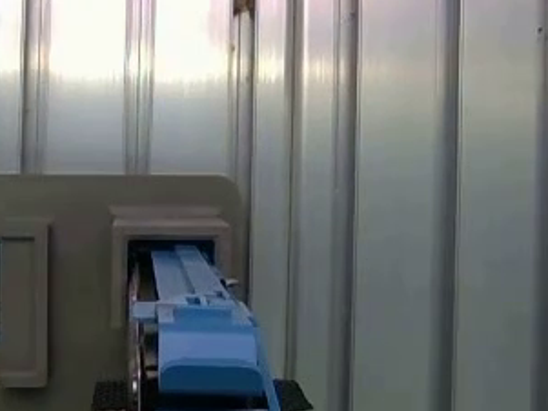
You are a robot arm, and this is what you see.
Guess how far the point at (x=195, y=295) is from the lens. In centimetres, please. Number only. 16.5
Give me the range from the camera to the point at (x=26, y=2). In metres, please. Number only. 0.262
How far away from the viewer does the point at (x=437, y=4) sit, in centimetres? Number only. 29.2
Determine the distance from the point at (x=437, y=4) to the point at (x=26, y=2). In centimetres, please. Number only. 16.1
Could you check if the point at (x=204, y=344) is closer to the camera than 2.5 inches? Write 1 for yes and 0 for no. 0
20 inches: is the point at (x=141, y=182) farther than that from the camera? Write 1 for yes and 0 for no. 0
